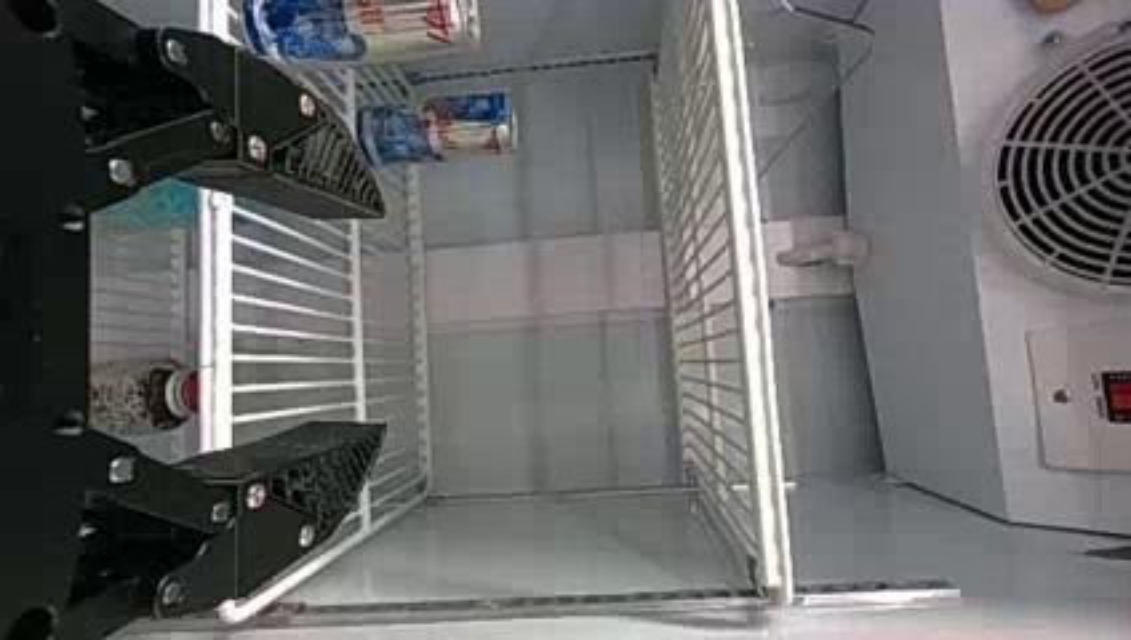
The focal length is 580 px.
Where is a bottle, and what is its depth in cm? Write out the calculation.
Pixel: (142, 390)
Edges: (144, 361), (144, 433)
Size in the image = 433 - 361 = 72 px
True size ~ 6.1 cm
Distance from the camera = focal length * true size / size in the image = 580 * 6.1 / 72 = 49.1 cm
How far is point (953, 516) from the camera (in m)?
0.436
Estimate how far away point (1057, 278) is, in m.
0.385
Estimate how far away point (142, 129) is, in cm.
10.3
